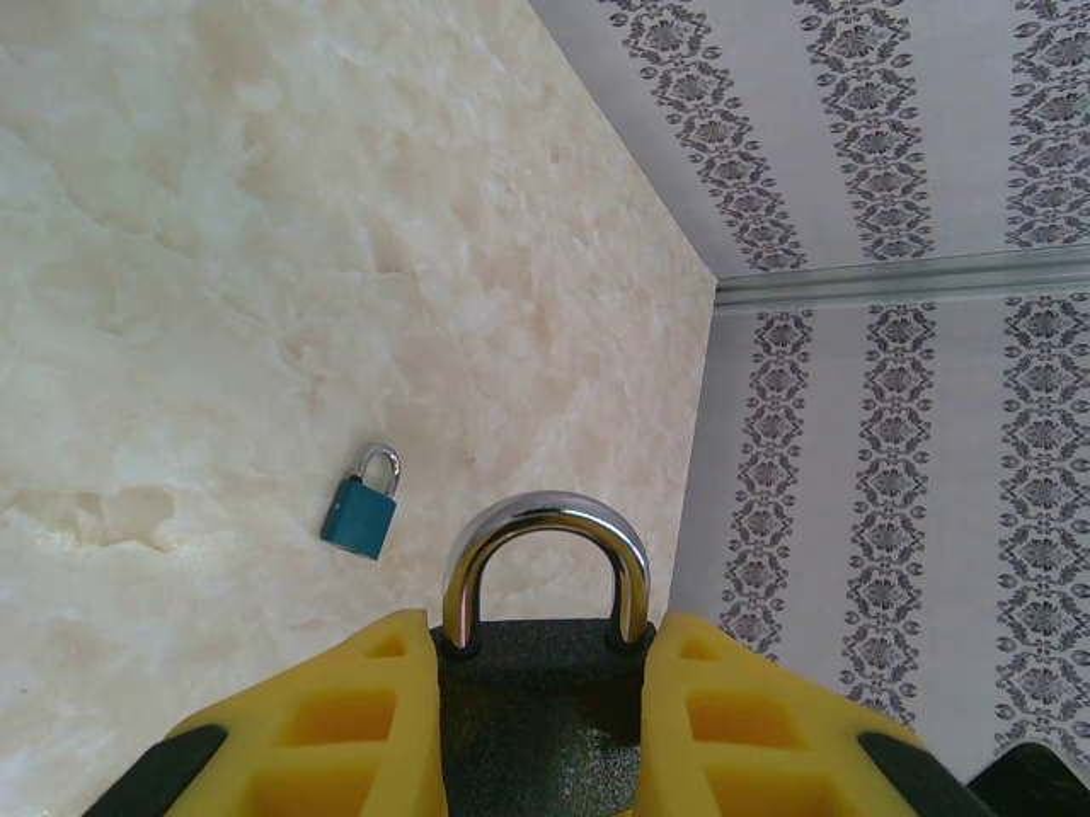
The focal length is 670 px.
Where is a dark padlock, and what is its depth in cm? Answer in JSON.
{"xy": [539, 697], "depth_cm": 8.6}
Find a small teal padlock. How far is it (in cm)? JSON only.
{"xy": [361, 511], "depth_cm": 36.3}
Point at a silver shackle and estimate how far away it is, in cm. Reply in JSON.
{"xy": [532, 511], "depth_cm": 8.0}
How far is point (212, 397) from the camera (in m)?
0.305
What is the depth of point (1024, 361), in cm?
68.9
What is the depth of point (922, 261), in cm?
75.1
